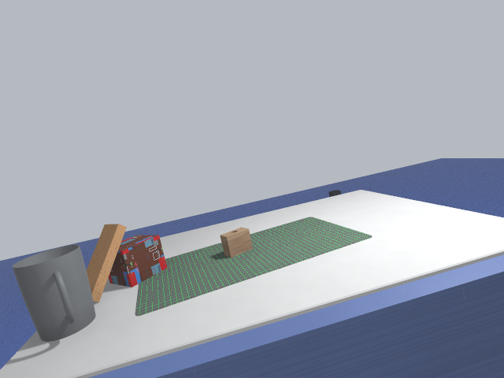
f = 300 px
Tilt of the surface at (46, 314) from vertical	3°
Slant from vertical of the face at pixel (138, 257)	0°
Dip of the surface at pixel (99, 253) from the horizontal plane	52°
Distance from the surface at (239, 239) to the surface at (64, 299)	36 centimeters
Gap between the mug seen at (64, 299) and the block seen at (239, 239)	28 centimeters
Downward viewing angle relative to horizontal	8°
